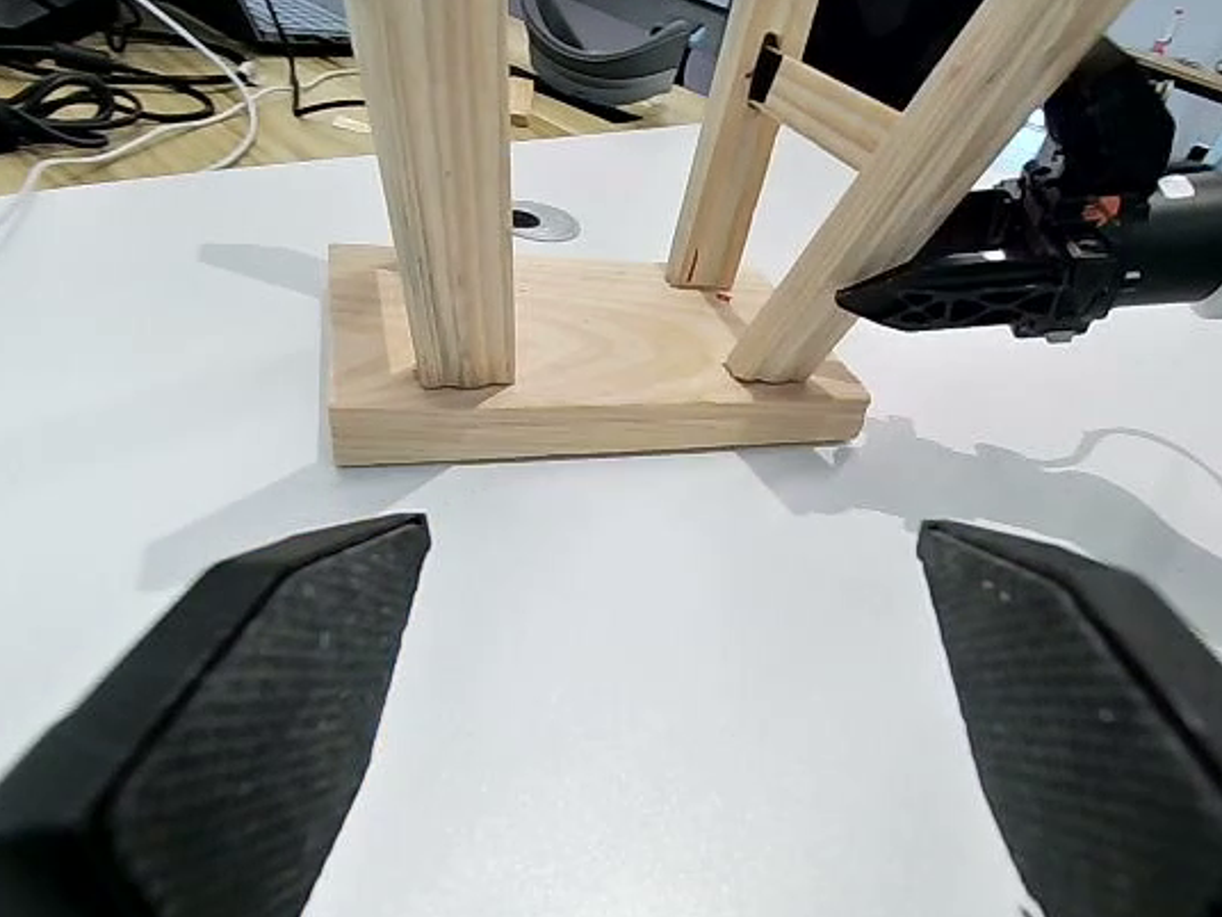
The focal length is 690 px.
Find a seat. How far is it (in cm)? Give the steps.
Position in the image: (641, 71)
Edges: (528, 29), (679, 74)
Apparent size = sqrt((679 - 528)**2 + (74 - 29)**2) = 158 px
Actual size ~ 15.4 cm
Depth = focal length * actual size / apparent size = 690 * 15.4 / 158 = 67.3 cm
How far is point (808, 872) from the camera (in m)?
0.194
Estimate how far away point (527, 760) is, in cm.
19.9
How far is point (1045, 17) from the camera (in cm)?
20.0
